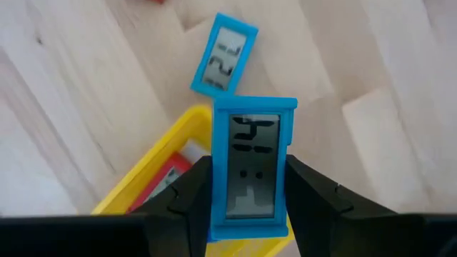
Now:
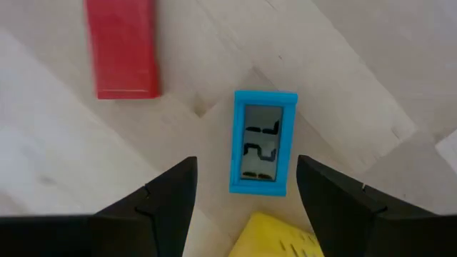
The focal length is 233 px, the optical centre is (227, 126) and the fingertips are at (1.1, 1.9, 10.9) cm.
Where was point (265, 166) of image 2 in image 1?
[221, 78]
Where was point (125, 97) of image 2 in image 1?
out of view
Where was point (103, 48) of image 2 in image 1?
out of view
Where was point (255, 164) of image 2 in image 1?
[215, 74]
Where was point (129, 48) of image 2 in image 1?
out of view
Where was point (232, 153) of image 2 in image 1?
[201, 60]
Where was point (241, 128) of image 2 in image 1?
[213, 44]
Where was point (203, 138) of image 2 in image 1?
[181, 49]
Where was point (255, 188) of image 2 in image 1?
[210, 91]
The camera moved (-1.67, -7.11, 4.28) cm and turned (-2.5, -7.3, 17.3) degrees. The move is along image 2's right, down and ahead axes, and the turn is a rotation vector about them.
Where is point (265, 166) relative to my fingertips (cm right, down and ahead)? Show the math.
Same point in image 1: (221, 78)
Lens distortion: small
Corrected for the turn = (221, 78) rotated by (2.5, 7.3, -17.3) degrees = (235, 67)
Parallax in y = 67 − 166 = -99 px
Pixels from centre = 67 − 126 = -59 px
Depth = (focal length × move down − pixels from centre × move ahead) / parallax = (233 × (-7.11) − (-59) × 4.28) / (-99) = (-1656.63 − (-252.52)) / (-99) = -1404.11 / (-99) = 14.2 cm
Right of the camera = (x − centre x) × depth / focal length = (265 − 227) × 14.2 / 233 = 2.3 cm
Down from the camera = (y − centre y) × depth / focal length = (166 − 126) × 14.2 / 233 = 2.4 cm
From the fingertips = (right, down, depth) − fingertips = (2.3, 2.4, 14.2) − (1.1, 1.9, 10.9) = (1.2, 0.5, 3.3) cm
Between the fingers? no
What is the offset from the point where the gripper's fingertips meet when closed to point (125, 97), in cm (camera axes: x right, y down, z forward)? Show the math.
Same point in image 1: out of view, so can't triangulate
Estimated depth ≈ 13.1 cm
Right of the camera = (x − centre x) × depth / focal length = (125 − 227) × 13.1 / 233 = -5.7 cm
Down from the camera = (y − centre y) × depth / focal length = (97 − 126) × 13.1 / 233 = -1.6 cm
From the fingertips = (right, down, depth) − fingertips = (-5.7, -1.6, 13.1) − (1.1, 1.9, 10.9) = (-6.8, -3.5, 2.2) cm
Between the fingers? no
